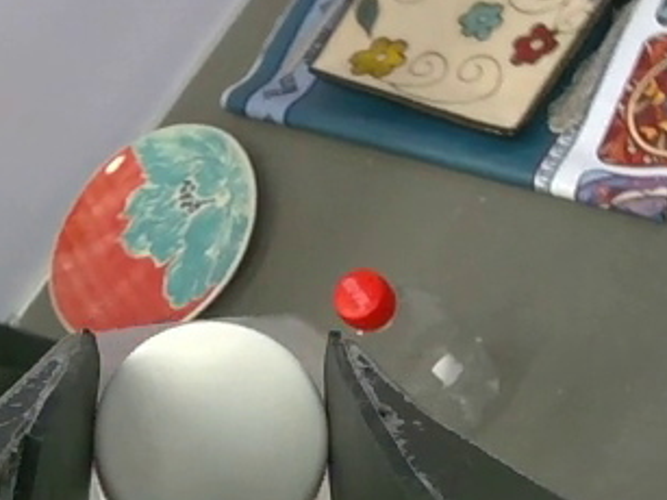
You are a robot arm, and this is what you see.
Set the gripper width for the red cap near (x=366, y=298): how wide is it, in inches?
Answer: ~1.2 in
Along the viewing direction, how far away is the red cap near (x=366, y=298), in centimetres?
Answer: ~42.9 cm
